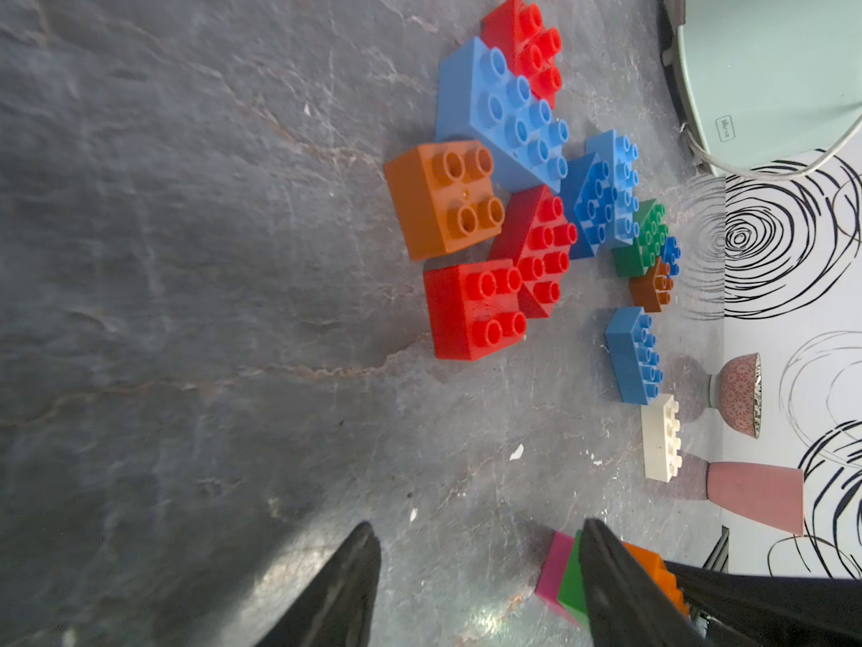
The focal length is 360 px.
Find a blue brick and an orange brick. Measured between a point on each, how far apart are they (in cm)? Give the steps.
Blue brick: at (490, 109), depth: about 12.8 cm
Orange brick: at (440, 185), depth: about 11.5 cm
Gap across the image: about 3.4 cm
Depth gap = 12.8 - 11.5 = 1.3 cm
Straight-line distance = sqrt(gap across the image^2 + depth gap^2) = sqrt(3.4^2 + 1.3^2) = 3.6 cm
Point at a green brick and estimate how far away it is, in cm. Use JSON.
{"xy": [634, 259], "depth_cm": 26.6}
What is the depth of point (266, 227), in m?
0.094
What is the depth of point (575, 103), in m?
0.228
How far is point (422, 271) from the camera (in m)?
0.133
